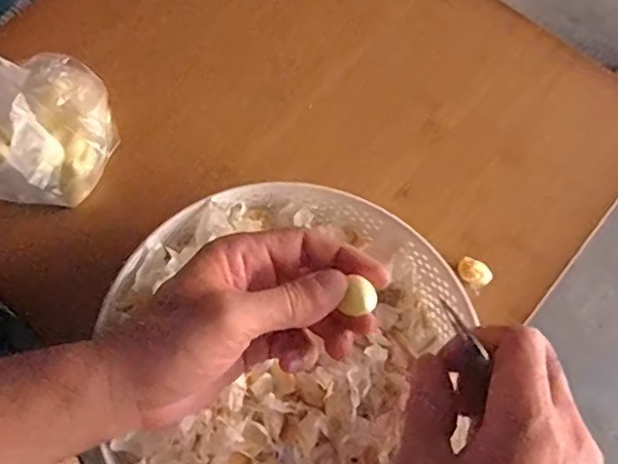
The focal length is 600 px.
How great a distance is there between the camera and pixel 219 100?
0.494 meters

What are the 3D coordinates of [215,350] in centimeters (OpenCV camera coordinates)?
(-4.4, 5.4, 27.0)

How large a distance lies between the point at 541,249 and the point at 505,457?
0.251 metres

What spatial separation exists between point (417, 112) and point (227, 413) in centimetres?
29.1

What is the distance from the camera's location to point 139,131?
0.473 metres

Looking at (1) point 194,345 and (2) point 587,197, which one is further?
(2) point 587,197

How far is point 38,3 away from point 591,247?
0.860 meters

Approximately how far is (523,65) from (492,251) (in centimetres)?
18.1

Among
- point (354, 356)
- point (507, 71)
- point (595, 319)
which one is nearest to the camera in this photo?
point (354, 356)

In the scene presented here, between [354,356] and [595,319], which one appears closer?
[354,356]

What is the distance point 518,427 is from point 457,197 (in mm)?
254

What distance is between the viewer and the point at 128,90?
19.05 inches

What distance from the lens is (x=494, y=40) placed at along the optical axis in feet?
1.815

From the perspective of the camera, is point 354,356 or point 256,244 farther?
point 354,356

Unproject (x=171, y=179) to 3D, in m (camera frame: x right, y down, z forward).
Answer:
(-0.109, -0.040, 0.459)

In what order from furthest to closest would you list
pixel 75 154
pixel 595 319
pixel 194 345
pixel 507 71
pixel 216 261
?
pixel 595 319 > pixel 507 71 > pixel 75 154 > pixel 216 261 > pixel 194 345

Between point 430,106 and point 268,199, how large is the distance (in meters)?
0.181

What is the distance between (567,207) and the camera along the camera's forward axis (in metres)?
0.482

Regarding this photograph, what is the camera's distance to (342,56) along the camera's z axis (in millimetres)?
522

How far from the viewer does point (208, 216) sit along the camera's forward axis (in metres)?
0.394

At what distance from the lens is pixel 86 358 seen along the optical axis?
0.273 meters

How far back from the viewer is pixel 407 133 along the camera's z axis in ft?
1.648

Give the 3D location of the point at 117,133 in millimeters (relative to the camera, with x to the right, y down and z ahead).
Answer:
(-154, -78, 466)
